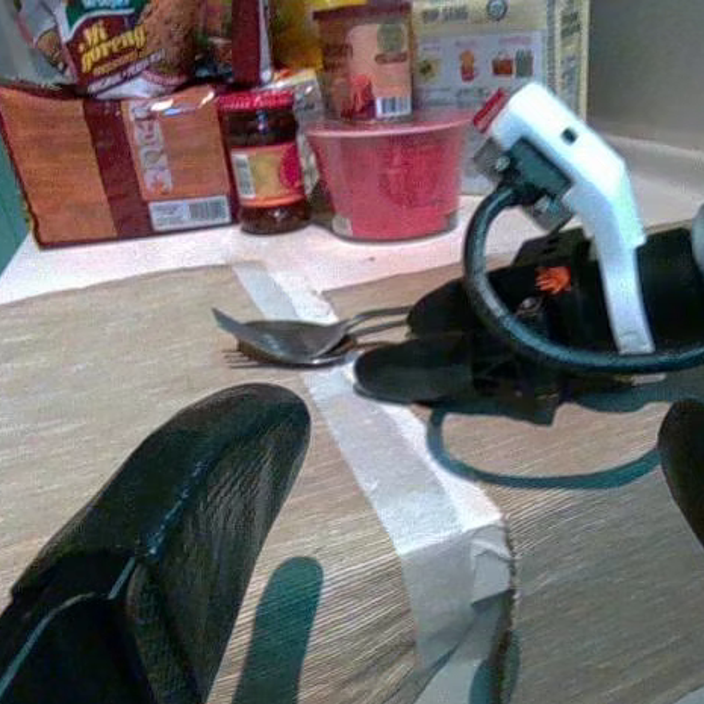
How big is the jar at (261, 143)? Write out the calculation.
Actual size: about 10.5 cm
Endpoints: (254, 91), (274, 232)
Size in the image = sqrt((274 - 254)^2 + (232 - 91)^2) = 142 px
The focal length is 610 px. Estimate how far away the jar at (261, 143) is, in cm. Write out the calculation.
Depth = focal length * actual size / size in the image = 610 * 10.5 / 142 = 45.1 cm
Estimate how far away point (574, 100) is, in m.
0.528
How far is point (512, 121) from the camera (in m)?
0.188
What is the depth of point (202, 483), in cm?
6.8
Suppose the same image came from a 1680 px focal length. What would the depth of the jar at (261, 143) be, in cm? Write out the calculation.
Depth = focal length * actual size / size in the image = 1680 * 10.5 / 142 = 124.2 cm
